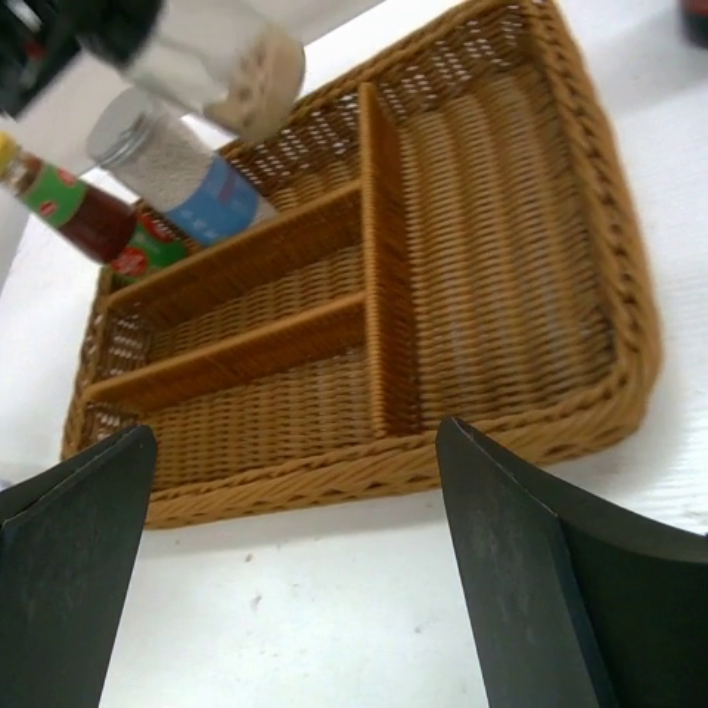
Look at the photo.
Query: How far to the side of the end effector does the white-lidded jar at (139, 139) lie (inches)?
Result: left by 4.1
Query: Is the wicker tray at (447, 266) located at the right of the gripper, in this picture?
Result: Yes.
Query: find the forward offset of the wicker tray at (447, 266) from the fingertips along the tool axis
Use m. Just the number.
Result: 0.193
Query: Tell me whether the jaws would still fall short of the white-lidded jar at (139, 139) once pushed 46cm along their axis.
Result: No.
